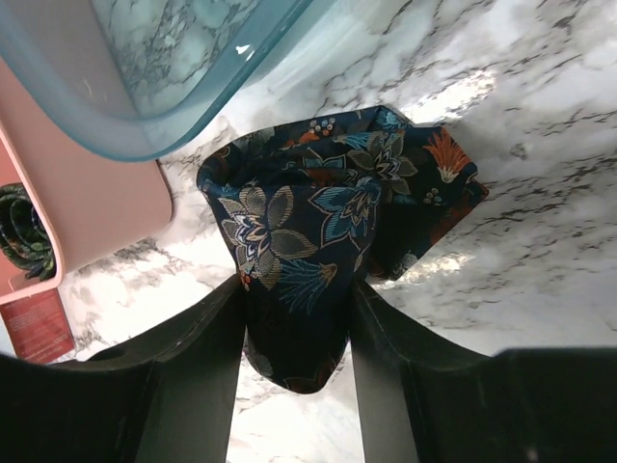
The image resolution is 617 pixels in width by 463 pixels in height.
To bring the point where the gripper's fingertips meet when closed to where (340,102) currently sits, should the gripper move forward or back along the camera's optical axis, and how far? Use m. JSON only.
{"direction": "forward", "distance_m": 0.025}

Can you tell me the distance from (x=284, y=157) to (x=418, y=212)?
6.0cm

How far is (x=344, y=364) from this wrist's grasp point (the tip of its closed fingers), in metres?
0.102

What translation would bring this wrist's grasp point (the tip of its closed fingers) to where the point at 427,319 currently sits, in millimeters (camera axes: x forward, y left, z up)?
(39, -64, -23)

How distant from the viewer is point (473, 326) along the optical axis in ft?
0.577

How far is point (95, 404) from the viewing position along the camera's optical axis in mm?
51

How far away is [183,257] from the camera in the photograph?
0.277 metres

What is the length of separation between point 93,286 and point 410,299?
0.326 m

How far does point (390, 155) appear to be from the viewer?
147 mm

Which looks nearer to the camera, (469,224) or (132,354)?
(132,354)

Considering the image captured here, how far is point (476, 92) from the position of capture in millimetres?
143

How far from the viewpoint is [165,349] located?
0.078 meters

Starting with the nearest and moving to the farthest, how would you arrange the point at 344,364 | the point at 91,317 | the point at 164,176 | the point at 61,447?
the point at 61,447
the point at 344,364
the point at 164,176
the point at 91,317

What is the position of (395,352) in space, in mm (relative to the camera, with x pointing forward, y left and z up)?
(74, -17, -23)

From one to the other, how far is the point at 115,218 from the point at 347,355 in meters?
0.159

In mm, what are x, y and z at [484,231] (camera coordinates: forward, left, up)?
(159, -73, 2)

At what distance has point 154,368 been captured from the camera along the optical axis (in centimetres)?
6.6

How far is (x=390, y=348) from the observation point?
7.7cm

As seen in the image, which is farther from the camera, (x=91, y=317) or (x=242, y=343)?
(x=91, y=317)

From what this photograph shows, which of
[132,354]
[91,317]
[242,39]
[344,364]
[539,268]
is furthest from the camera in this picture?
[91,317]

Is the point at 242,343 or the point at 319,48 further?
the point at 319,48

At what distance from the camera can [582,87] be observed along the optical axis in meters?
0.126

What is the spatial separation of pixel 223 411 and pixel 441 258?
113 millimetres

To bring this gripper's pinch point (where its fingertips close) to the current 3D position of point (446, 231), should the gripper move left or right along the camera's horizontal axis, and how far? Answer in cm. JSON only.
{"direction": "right", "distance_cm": 6.3}

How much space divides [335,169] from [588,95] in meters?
0.089

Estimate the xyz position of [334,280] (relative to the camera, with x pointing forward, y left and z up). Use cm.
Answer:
(12.4, -0.8, -1.4)
